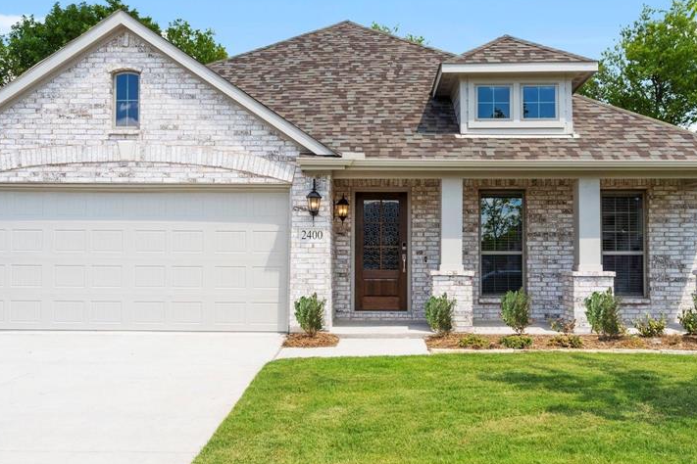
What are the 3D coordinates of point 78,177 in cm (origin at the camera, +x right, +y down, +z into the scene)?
(-485, -97, 973)

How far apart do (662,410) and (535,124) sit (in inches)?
279

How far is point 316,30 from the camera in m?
15.6

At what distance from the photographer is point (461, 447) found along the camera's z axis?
160 inches

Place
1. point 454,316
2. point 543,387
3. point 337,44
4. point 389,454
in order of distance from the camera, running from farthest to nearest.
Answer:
point 337,44
point 454,316
point 543,387
point 389,454

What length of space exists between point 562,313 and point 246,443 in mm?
8226

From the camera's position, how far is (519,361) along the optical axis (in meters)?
7.19

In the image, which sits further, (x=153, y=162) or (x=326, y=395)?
(x=153, y=162)

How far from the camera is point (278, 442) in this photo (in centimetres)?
422

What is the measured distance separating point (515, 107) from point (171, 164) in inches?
269

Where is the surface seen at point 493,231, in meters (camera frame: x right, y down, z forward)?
(3.01, -0.01, 11.20)

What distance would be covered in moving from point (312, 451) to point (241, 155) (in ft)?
21.8

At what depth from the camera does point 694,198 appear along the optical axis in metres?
11.1

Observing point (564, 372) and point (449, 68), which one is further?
point (449, 68)

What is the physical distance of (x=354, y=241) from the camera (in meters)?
11.2

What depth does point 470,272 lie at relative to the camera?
9.62 metres

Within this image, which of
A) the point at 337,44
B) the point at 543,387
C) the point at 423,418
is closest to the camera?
the point at 423,418

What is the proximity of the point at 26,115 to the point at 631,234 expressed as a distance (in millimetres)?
11969

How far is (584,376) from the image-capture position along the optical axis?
6361mm

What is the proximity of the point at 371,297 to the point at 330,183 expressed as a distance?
8.82 feet

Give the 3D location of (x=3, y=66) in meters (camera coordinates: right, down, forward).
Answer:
(-17.47, -8.40, 27.53)

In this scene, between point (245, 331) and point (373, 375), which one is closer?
point (373, 375)

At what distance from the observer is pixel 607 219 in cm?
1126
